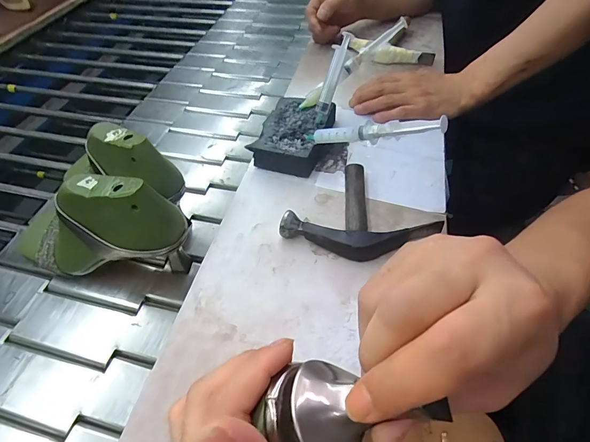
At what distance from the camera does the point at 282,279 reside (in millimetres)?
363

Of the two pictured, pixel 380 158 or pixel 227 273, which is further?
pixel 380 158

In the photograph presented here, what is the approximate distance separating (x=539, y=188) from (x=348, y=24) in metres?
0.50

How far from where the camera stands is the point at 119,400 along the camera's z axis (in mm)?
345

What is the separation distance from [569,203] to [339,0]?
0.52 m

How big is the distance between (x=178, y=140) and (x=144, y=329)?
1.110 ft

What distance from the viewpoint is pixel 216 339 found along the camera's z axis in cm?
32.4

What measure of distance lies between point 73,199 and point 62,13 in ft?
3.02

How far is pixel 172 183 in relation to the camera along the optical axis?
0.42 m

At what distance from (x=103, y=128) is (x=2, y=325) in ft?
0.81

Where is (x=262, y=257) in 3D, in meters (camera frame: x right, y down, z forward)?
(-0.034, 0.039, 0.381)

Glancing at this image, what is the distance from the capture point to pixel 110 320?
1.320ft

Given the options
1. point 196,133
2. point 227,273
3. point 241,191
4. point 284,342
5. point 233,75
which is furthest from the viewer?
point 233,75

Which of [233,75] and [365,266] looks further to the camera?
[233,75]

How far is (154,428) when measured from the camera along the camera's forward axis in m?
0.28

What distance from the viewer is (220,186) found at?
53.1 cm

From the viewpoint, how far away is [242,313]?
0.34 metres

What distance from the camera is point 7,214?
0.79 metres

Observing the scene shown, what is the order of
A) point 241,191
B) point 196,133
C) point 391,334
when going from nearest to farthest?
point 391,334 < point 241,191 < point 196,133

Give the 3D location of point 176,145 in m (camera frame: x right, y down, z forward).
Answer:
(-0.198, -0.126, 0.601)

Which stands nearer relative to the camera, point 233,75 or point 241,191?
point 241,191

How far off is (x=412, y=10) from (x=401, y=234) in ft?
1.92

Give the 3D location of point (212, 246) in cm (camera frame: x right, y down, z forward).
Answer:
(-9.1, 2.9, 39.7)
